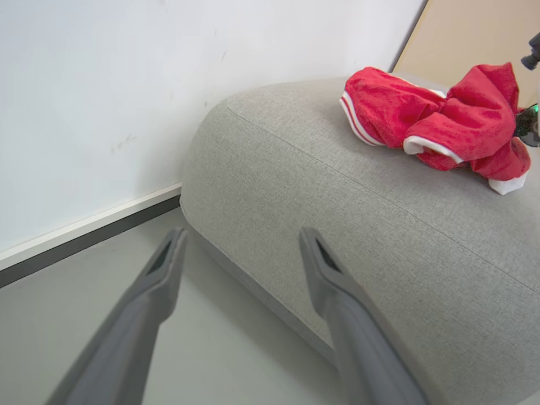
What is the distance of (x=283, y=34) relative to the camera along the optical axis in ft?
2.12

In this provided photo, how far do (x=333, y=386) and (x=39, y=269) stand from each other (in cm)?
54.2

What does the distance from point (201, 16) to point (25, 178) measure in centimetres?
37.8

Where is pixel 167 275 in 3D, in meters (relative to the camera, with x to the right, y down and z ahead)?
(-0.032, 0.023, 0.081)

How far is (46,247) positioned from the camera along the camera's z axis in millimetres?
414

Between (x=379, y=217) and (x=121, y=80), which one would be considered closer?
(x=379, y=217)

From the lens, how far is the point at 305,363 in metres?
0.46

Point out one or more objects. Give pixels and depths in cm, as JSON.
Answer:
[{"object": "red clothing", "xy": [438, 121], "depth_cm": 30.7}]

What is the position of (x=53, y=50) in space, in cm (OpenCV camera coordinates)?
(-26.4, -18.8, 30.4)

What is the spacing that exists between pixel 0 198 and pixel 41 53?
20.6cm

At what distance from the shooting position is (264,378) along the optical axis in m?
0.42

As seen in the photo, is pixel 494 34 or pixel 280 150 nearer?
pixel 280 150

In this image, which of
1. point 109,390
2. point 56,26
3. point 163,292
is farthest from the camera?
point 56,26

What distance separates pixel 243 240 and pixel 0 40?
381 mm

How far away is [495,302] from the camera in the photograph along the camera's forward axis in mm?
281

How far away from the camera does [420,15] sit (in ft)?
4.21

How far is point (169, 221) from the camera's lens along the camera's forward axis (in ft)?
2.06

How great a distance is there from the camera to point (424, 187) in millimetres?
331
